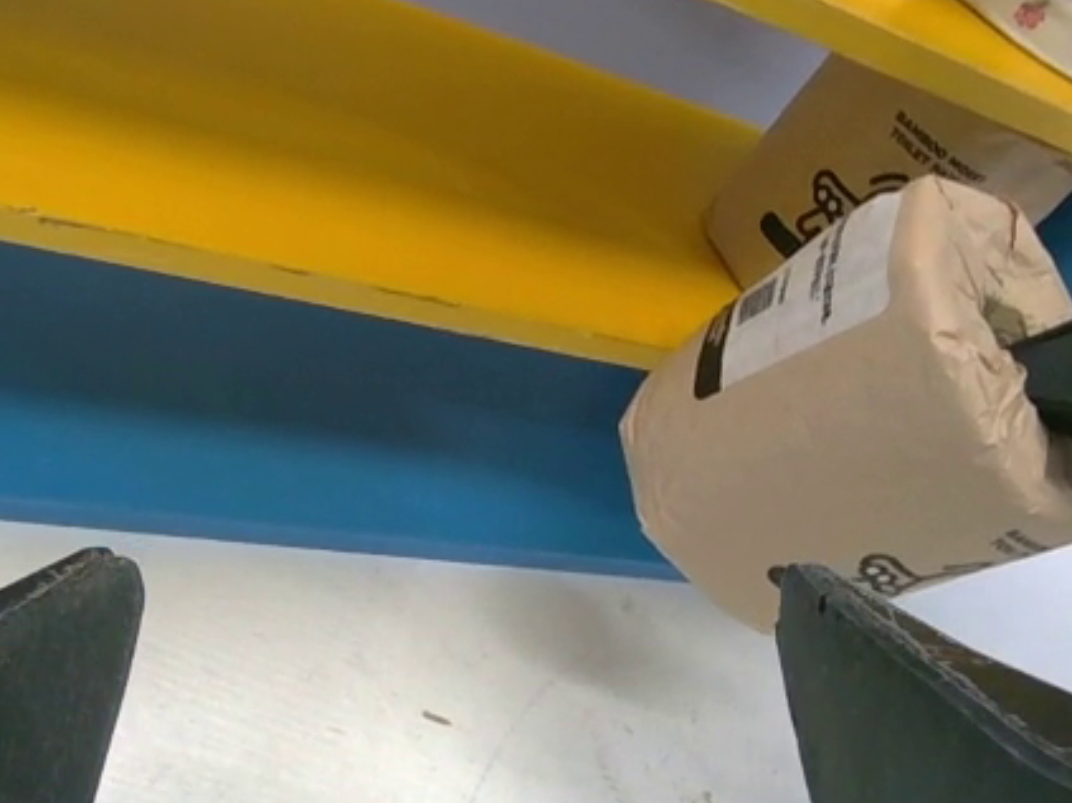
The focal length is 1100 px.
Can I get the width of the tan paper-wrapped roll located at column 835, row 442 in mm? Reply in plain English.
The estimated width of the tan paper-wrapped roll located at column 835, row 442 is 123 millimeters.
